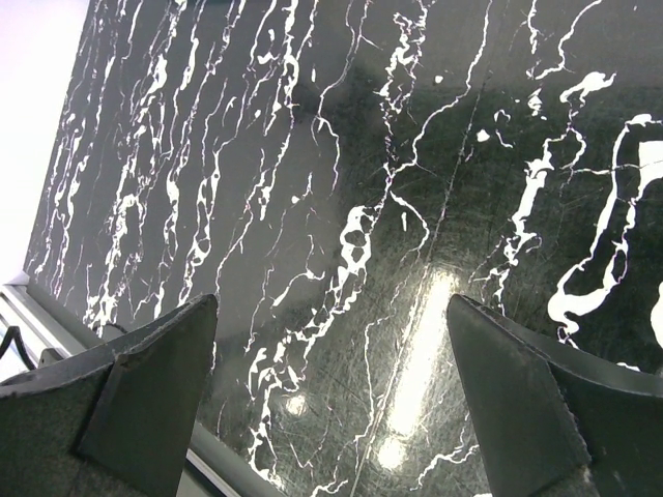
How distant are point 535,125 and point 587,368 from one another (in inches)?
6.59

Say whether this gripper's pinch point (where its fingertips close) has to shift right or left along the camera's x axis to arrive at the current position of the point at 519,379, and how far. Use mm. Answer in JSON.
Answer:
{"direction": "right", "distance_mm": 44}

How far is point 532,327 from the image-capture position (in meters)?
0.200

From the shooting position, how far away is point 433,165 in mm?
240

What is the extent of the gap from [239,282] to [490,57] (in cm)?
23.2

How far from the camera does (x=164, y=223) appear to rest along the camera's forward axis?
0.392 metres

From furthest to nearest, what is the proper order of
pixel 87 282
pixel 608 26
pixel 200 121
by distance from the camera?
pixel 87 282
pixel 200 121
pixel 608 26

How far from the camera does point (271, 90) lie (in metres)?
0.328

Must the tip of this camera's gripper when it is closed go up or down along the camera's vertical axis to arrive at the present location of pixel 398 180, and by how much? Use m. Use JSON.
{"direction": "up", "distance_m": 0.064}

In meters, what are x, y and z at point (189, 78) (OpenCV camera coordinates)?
(-0.145, -0.173, 0.398)

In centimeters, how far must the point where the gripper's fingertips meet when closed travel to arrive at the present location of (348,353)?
11.8

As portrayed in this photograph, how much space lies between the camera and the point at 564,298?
0.635 ft

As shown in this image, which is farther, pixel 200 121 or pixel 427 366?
pixel 200 121

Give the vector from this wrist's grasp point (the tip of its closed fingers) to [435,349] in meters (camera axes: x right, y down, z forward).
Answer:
(0.058, 0.035, 0.077)

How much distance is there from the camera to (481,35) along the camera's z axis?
0.764 ft

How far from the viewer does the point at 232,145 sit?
13.68 inches

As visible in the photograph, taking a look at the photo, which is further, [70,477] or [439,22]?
[439,22]

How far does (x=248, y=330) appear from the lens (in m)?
0.310

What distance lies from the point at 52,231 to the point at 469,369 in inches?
23.37

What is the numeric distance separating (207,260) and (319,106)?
158 millimetres

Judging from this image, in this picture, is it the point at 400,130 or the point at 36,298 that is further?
the point at 36,298

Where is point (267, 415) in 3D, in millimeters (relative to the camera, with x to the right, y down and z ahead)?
(-49, 117, 289)

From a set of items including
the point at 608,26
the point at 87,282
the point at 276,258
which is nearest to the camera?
the point at 608,26

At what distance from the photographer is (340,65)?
0.953ft

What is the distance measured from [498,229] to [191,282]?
260 mm

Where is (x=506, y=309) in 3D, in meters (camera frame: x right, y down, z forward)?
(0.088, 0.029, 0.208)

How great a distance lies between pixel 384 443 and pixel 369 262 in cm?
10.8
